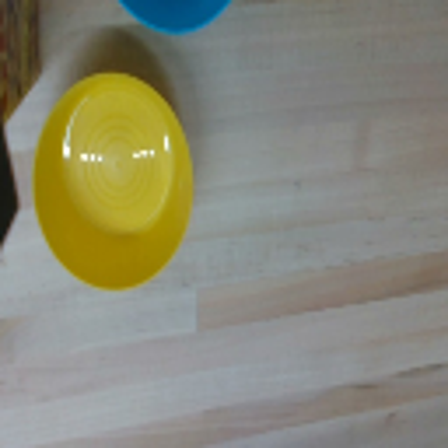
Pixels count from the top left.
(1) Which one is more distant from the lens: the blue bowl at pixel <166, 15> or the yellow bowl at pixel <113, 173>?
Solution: The yellow bowl.
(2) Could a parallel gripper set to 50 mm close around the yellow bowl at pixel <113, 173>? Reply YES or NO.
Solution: NO.
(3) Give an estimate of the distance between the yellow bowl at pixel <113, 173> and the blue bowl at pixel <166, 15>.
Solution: 103 mm.
